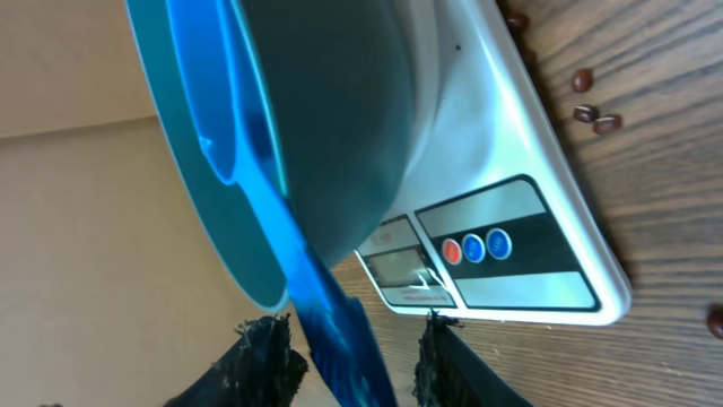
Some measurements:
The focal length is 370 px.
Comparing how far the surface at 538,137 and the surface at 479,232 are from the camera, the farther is the surface at 479,232.
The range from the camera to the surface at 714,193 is 0.105 metres.
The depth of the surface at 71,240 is 0.760 metres.
